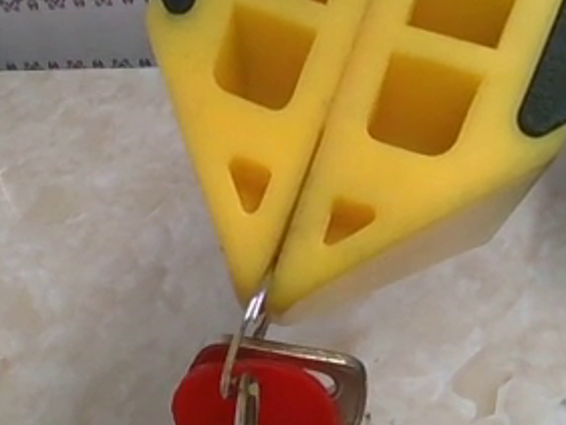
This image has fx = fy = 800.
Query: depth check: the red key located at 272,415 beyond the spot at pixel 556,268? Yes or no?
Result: no
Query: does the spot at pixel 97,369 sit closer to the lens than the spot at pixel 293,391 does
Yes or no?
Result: no
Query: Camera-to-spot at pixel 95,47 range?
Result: 88.2 centimeters
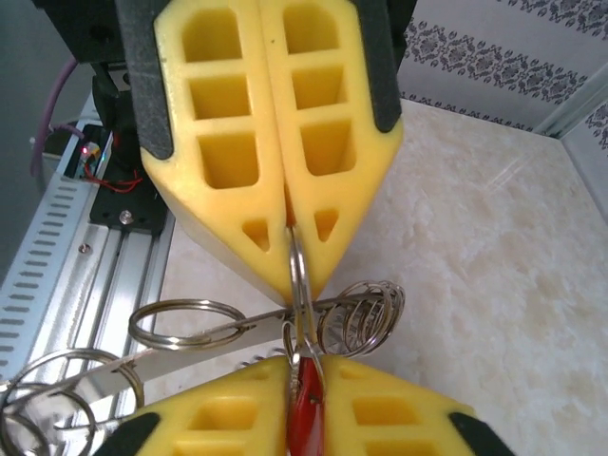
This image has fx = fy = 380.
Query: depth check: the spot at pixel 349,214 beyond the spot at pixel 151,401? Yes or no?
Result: no
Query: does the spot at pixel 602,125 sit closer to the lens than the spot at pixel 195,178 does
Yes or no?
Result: no
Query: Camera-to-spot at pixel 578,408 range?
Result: 42.8 centimeters
